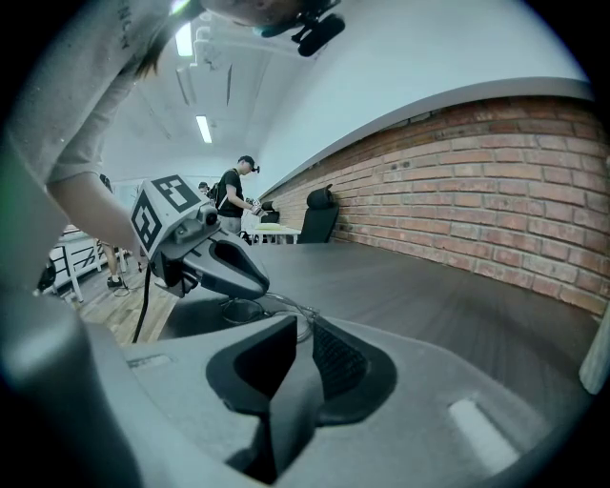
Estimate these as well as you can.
Tell me the distance from the viewpoint to the surface at (x=318, y=162). [feet] Say it as you would aloud. Four feet.
Distance of the surface at (x=273, y=160) from the lens (feet)? Say it as you would aloud. Eight feet.
Estimate how far from the lens the surface at (x=203, y=152) is. [feet] Say it as you would aloud. Eleven feet.
How far away from the viewer does the surface at (x=188, y=143) sit (feet)? Say it as you would aloud. Ten feet.
Depth of the surface at (x=278, y=210) from the viewer (feet)? Say it as you would aloud. Eight feet.
How far is the surface at (x=297, y=143) from me, looking through this camera (feet)? Say it as you would aloud. Five feet.
the depth at the surface at (x=396, y=213) (feet)? Say it as you would aloud. Two feet.
How far is it from the surface at (x=203, y=152) over to the surface at (x=318, y=162) (feet)? Say it as you would aloud. Fourteen feet.
